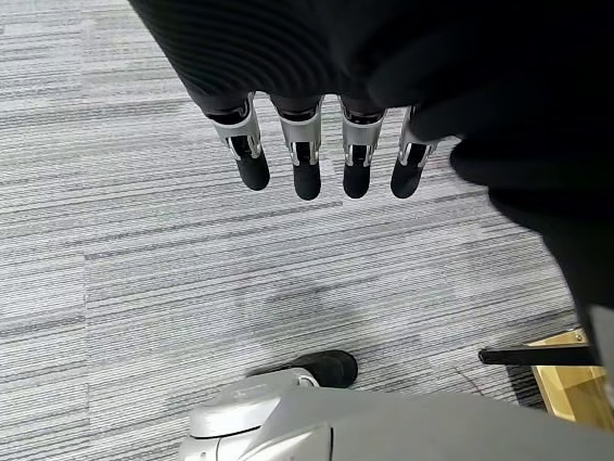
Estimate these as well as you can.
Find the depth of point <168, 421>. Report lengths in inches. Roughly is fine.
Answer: Roughly 19 in.
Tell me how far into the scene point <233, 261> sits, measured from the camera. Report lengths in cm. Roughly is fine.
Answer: Roughly 58 cm.
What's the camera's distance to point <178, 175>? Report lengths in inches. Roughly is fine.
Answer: Roughly 25 in.
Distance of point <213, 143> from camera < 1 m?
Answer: Yes.
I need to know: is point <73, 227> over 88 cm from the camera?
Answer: No.
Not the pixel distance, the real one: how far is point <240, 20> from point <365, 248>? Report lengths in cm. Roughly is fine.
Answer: Roughly 55 cm.
